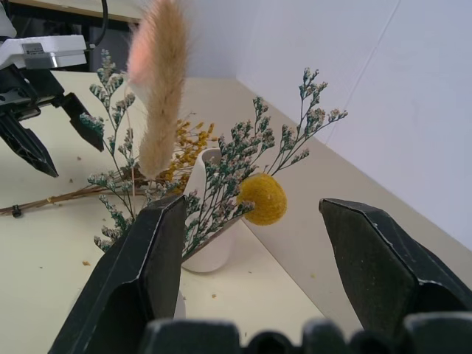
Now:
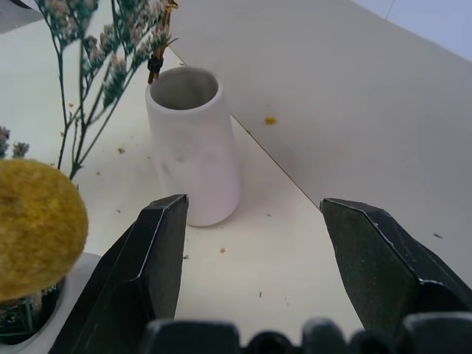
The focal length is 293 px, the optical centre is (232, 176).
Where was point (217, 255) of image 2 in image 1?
[209, 299]
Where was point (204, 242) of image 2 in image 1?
[199, 286]
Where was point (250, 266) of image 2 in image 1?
[237, 310]
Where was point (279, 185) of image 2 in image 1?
[257, 249]
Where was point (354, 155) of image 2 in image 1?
[310, 234]
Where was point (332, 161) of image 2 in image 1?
[295, 236]
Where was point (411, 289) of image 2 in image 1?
on the gripper
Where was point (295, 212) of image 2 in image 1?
[269, 271]
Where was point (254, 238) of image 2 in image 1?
[239, 288]
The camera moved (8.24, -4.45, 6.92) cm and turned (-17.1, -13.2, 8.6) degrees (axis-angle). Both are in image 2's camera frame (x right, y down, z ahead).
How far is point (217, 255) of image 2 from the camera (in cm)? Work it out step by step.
In image 1: (209, 299)
Lens distortion: small
Without the rotation = (209, 299) rotated by (17.1, 13.2, -8.6) degrees = (288, 203)
Parallax in x = 288 − 217 = 71 px
Pixels from centre = 288 − 232 = 56 px
Depth = (focal length × move right − pixels from centre × move ahead) ÷ parallax = (293 × 8.24 − 56 × 6.92) ÷ 71 = (2414.32 − 387.52) ÷ 71 = 2026.8 ÷ 71 = 28.5 cm
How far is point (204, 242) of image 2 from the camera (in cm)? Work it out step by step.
In image 1: (199, 286)
Lens distortion: small
Without the rotation = (199, 286) rotated by (17.1, 13.2, -8.6) degrees = (277, 193)
Parallax in x = 277 − 204 = 73 px
Pixels from centre = 277 − 232 = 45 px
Depth = (focal length × move right − pixels from centre × move ahead) ÷ parallax = (293 × 8.24 − 45 × 6.92) ÷ 73 = (2414.32 − 311.4) ÷ 73 = 2102.92 ÷ 73 = 28.8 cm
